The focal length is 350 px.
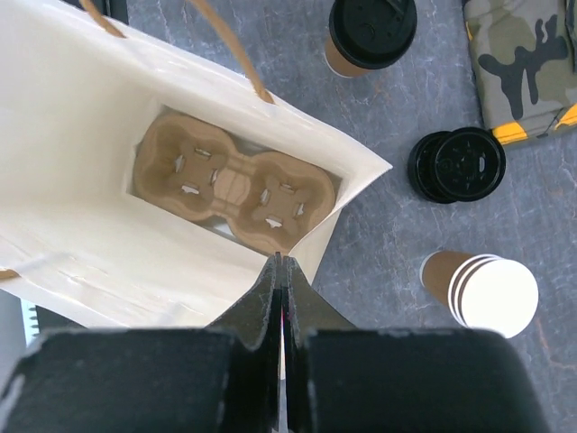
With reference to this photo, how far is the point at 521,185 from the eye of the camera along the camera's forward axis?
48.9 cm

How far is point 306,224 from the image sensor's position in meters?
0.412

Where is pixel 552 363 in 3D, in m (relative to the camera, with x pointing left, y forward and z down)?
(-0.400, 0.526, 0.221)

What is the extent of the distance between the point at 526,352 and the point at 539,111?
34.5 centimetres

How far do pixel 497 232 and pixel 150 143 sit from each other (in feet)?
1.554

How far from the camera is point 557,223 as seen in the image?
50.2 centimetres

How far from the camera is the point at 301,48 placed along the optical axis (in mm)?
432

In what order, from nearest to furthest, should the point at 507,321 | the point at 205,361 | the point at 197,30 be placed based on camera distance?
1. the point at 205,361
2. the point at 507,321
3. the point at 197,30

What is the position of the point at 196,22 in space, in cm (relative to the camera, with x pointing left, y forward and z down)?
(10.6, 41.4, -23.1)

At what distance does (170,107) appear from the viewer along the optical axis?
408 mm

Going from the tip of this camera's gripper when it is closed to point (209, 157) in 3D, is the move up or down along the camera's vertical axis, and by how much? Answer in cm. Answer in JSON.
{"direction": "up", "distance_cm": 9.2}

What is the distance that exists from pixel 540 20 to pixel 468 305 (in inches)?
14.18

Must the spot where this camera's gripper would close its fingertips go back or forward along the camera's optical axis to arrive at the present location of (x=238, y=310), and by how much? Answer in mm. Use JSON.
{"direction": "back", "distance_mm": 57}

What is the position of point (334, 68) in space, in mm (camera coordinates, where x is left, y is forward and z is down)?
(-58, 424, -180)

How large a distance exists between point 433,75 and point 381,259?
250 mm

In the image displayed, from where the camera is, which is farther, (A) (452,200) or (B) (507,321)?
(A) (452,200)

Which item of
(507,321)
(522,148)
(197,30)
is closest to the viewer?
(507,321)

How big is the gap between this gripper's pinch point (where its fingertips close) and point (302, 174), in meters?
0.256

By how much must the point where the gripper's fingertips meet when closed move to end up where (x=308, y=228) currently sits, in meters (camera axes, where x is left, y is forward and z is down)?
(-0.027, 0.262, -0.008)

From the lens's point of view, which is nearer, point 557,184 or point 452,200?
point 452,200

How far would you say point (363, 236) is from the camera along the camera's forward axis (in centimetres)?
46.7

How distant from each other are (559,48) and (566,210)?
0.727 ft

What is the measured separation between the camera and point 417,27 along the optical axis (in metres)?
0.448

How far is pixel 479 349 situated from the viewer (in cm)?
3.3

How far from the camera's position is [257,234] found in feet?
1.368

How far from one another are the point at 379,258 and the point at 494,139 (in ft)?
0.665

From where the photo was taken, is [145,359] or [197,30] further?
[197,30]
